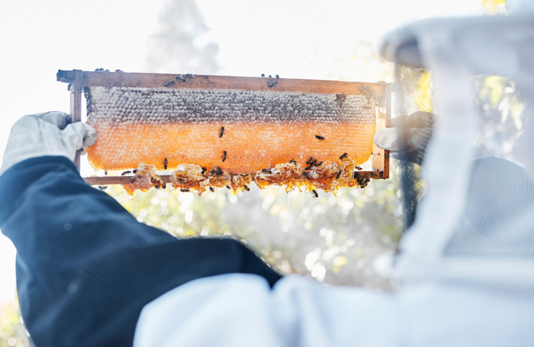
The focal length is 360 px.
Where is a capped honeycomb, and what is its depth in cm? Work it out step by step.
Pixel: (240, 135)
Edge pixels: (87, 120), (373, 131)
Size in the image = √((373 − 87)² + (131 − 120)²) = 286 px
True size ≈ 41.3 cm
Distance = focal length × true size / size in the image = 360 × 41.3 / 286 = 52.0 cm
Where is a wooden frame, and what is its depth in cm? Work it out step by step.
Pixel: (227, 83)
Edge pixels: (58, 80), (390, 110)
Size in the image = √((390 − 58)² + (110 − 80)²) = 333 px
True size ≈ 46.4 cm
Distance = focal length × true size / size in the image = 360 × 46.4 / 333 = 50.2 cm
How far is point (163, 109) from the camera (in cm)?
49.8
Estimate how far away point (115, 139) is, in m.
0.48
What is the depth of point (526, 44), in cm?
20.5
